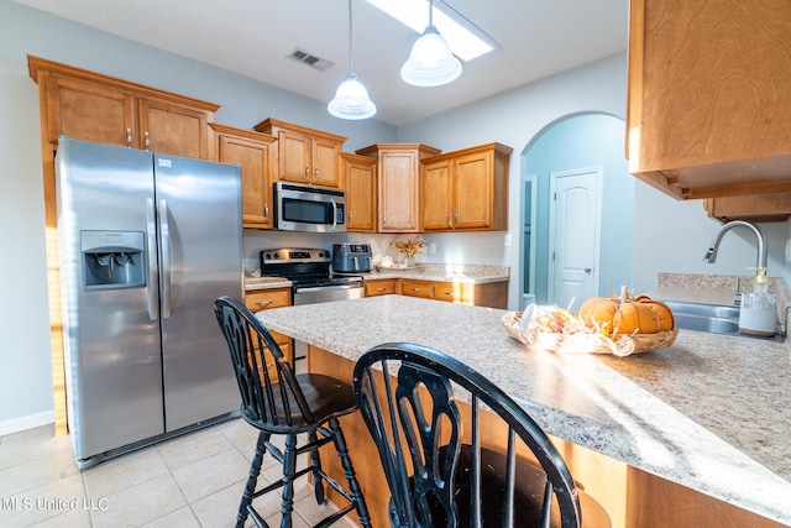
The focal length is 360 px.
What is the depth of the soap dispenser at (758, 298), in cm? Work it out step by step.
Edge pixels: (761, 266), (757, 336)
Actual size ≈ 26.8 cm
Size in pixels = √((761 - 757)² + (336 - 266)²) = 70 px
Depth = focal length · actual size / size in pixels = 360 · 26.8 / 70 = 137.8 cm
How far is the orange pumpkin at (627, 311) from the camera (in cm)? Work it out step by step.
Edge pixels: (578, 315), (671, 310)
Actual size ≈ 22.4 cm
Size in pixels = √((671 - 578)² + (315 - 310)²) = 93 px
Depth = focal length · actual size / size in pixels = 360 · 22.4 / 93 = 86.7 cm
